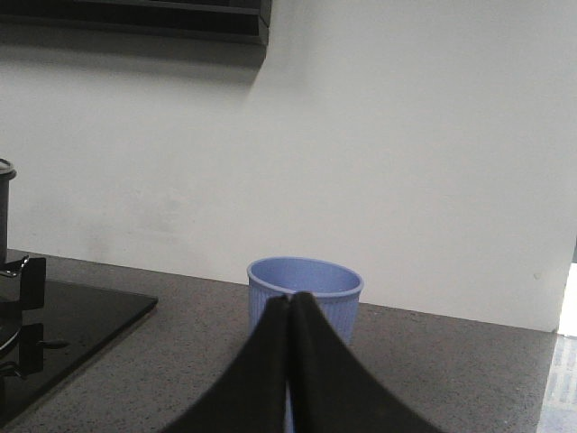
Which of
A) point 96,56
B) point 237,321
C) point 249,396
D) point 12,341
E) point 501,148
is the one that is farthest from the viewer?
point 96,56

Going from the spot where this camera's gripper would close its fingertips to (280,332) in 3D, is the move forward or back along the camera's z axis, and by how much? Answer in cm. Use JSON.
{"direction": "back", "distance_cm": 2.7}

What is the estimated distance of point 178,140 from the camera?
58.4cm

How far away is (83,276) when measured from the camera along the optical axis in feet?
1.837

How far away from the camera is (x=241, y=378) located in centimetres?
7.4

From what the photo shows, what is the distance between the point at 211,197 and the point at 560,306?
0.452 metres

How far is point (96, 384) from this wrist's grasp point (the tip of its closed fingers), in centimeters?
28.5

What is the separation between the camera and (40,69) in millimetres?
595

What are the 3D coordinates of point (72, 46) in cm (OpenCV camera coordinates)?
(-28.8, -21.1, 58.5)

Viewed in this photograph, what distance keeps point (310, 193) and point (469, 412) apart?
303mm

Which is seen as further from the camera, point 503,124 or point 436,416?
point 503,124

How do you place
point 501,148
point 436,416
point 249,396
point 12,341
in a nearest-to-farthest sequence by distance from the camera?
point 249,396 < point 436,416 < point 12,341 < point 501,148

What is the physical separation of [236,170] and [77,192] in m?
0.224

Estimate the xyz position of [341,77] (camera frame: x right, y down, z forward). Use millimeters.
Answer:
(60, -157, 536)

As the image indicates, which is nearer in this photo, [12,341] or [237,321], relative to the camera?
[12,341]

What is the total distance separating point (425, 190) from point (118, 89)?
1.368ft

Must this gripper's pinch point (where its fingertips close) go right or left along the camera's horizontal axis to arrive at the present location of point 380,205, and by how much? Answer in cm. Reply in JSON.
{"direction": "right", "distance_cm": 11.1}

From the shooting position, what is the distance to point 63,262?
607 millimetres

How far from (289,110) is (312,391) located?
0.512 metres

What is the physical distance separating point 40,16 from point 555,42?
583 millimetres

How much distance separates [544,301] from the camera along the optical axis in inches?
21.09

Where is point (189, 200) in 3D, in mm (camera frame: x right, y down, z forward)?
(-137, -8, 591)

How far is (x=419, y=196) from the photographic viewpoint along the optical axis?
21.38 inches

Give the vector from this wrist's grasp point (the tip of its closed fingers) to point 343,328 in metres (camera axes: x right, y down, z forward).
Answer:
(0.033, 0.048, 0.172)

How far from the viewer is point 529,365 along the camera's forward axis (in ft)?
1.460

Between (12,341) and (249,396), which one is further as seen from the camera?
(12,341)

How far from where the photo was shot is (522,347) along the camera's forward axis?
1.589 feet
